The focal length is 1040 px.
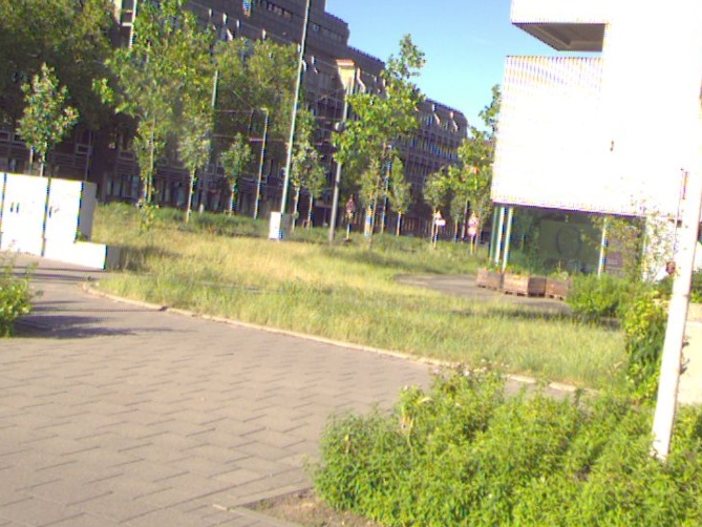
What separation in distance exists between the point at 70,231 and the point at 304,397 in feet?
40.7

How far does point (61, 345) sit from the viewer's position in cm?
882

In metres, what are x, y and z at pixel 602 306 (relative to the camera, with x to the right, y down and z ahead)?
(5.79, 0.93, 23.50)

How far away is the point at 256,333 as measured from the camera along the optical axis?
10946mm

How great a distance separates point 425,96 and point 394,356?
28.4 metres

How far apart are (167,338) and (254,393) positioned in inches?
89.2

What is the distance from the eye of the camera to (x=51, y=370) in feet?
25.2

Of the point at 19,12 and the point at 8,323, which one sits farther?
the point at 19,12

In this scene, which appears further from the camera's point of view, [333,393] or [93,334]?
[93,334]

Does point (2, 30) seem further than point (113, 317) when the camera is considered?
Yes

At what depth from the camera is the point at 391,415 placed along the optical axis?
24.3ft

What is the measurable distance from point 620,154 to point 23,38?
54955 millimetres

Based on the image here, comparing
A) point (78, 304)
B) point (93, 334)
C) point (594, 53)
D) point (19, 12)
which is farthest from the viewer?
point (19, 12)

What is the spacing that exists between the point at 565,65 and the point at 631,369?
24.9 m

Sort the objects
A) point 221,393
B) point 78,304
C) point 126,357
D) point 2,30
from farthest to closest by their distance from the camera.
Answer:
point 2,30 → point 78,304 → point 126,357 → point 221,393

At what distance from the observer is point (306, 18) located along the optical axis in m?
35.7

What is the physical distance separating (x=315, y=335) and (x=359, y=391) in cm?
303

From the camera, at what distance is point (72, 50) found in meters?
80.3

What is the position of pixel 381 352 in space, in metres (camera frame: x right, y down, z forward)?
(0.32, 0.86, 10.46)

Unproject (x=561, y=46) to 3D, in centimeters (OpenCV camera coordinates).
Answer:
(796, -786, 3845)

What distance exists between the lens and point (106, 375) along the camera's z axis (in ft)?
25.2

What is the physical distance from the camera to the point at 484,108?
47.9 m

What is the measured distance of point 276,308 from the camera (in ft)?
39.5
